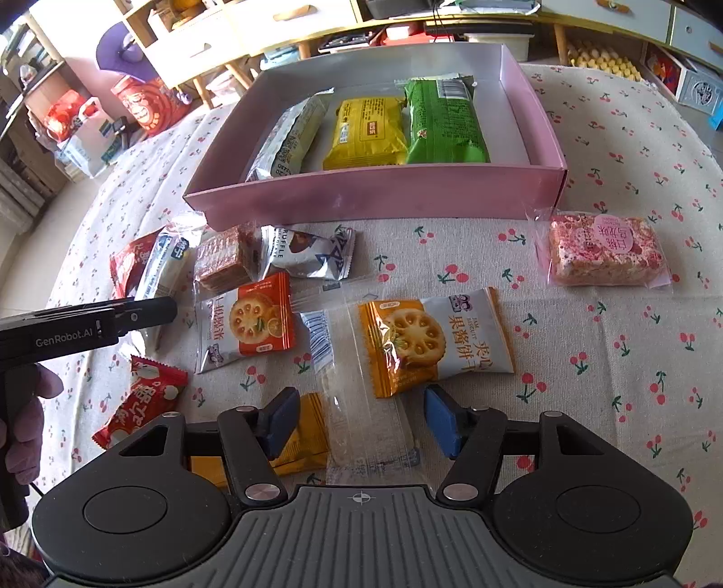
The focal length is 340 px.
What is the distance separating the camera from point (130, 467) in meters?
0.055

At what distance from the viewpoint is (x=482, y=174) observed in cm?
16.0

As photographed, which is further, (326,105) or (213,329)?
(326,105)

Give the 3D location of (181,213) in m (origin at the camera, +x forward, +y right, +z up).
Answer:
(0.267, -0.165, 0.089)

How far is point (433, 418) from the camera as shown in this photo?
0.363 feet

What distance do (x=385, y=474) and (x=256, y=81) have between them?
34.2 centimetres

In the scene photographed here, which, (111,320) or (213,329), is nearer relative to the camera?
(111,320)

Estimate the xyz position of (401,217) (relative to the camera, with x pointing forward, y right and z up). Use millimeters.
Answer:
(204, 24, 59)

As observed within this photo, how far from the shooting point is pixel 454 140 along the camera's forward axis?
0.560ft

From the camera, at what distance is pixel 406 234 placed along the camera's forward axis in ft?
0.657

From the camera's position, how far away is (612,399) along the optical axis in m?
0.131

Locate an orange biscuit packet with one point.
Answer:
(429, 339)

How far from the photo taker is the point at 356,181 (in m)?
0.179

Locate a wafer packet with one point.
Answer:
(224, 260)

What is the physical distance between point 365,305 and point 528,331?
0.085 metres

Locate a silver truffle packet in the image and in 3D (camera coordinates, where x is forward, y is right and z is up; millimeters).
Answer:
[307, 253], at (193, -32, 34)

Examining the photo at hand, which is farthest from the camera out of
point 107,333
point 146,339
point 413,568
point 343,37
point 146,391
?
point 343,37

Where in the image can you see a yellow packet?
(303, 434)

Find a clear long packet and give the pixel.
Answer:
(362, 398)

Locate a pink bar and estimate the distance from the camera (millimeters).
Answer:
(603,253), 140 millimeters

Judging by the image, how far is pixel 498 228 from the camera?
187mm

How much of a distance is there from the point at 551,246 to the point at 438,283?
6.7 centimetres

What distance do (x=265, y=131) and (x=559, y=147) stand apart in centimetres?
25.7
